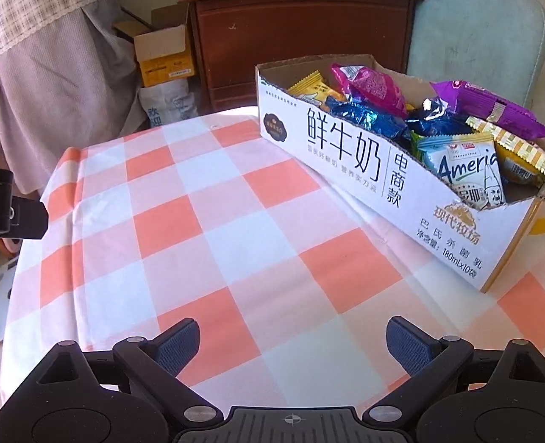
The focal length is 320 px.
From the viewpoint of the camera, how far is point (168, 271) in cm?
23.1

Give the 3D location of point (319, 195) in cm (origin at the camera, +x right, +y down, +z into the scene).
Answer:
(4.1, -2.3, 27.6)

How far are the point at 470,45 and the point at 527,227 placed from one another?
1.502ft

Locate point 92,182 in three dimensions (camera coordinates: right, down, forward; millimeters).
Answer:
(-210, -48, 325)

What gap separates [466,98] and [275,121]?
18.7 centimetres

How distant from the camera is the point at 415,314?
19.1cm

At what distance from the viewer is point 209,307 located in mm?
208

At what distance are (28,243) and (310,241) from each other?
0.304 meters

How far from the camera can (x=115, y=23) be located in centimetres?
58.9

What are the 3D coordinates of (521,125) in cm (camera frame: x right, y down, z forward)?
(20.1, -8.5, 19.3)

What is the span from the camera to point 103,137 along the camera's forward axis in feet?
2.137

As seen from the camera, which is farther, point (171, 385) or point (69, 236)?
point (69, 236)

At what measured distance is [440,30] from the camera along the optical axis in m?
0.473

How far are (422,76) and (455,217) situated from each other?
552 millimetres

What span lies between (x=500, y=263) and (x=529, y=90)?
391mm

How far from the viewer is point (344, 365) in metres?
0.173

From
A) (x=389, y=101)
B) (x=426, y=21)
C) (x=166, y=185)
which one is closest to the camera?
(x=389, y=101)

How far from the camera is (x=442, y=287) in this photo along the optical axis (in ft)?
0.661

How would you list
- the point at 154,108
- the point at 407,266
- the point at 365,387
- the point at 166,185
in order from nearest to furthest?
the point at 365,387
the point at 407,266
the point at 166,185
the point at 154,108

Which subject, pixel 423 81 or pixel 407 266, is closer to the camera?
pixel 407 266

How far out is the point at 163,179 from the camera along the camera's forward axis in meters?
0.314

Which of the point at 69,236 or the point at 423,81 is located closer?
the point at 69,236

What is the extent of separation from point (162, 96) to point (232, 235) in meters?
0.610
